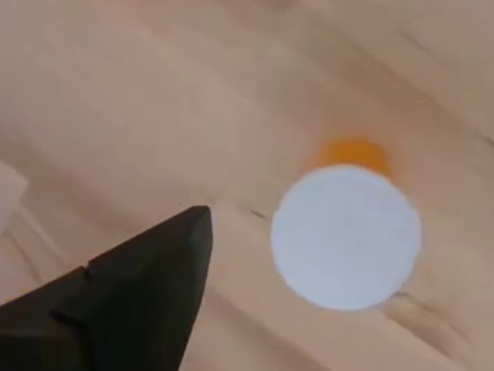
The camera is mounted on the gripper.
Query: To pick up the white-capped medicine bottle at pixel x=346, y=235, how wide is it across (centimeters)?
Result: Roughly 4.4cm
